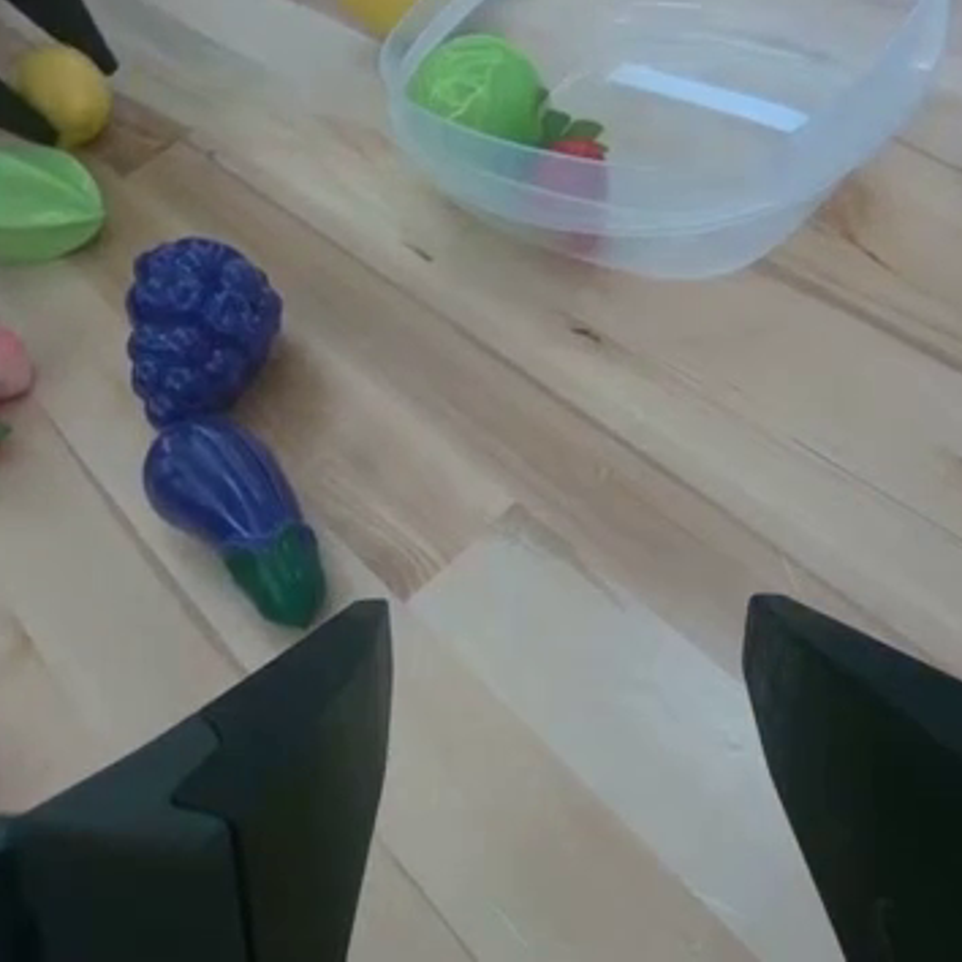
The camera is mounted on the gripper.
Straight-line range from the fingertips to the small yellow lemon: 38.6 cm.
